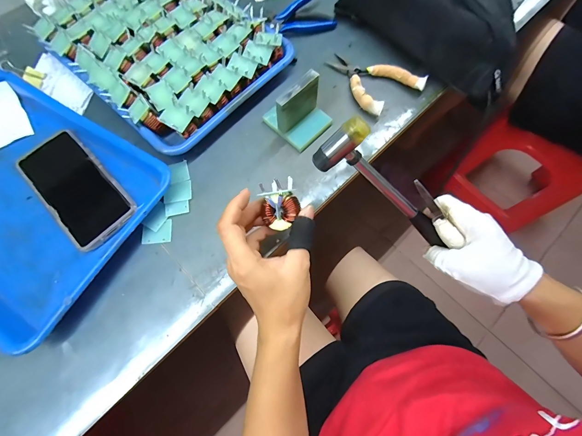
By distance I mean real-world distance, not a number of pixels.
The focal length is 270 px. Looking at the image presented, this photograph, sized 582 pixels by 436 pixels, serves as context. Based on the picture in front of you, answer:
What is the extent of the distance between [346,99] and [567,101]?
2.137 ft

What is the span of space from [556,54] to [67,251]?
1060mm

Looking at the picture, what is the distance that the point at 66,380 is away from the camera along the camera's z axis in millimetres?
293

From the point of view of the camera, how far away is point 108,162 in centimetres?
36.6

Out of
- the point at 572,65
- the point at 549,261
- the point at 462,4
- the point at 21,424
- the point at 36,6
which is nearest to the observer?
the point at 21,424

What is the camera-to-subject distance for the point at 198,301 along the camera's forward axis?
0.310 m

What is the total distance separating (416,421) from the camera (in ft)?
0.944

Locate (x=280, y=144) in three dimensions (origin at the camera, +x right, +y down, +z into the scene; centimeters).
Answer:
(-1.5, -10.1, 37.6)

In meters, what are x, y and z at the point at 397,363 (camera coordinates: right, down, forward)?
(0.143, 0.195, 0.367)

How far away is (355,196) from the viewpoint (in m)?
1.228

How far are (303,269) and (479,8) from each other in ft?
1.280

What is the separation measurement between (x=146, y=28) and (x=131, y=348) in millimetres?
426

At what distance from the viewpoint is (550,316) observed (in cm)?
26.4

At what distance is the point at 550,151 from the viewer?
75.7 centimetres

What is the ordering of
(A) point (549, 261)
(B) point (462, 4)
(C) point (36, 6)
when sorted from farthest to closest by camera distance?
(A) point (549, 261) > (C) point (36, 6) > (B) point (462, 4)

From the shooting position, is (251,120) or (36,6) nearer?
(251,120)

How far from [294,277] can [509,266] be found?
0.206m

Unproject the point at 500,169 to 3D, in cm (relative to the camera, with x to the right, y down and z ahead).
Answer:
(93.4, -21.6, 121.9)

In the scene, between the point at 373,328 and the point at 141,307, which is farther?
the point at 373,328

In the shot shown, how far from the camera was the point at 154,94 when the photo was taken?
0.354 m

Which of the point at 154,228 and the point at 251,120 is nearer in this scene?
the point at 154,228

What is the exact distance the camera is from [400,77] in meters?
0.398

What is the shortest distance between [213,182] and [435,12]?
1.197 ft
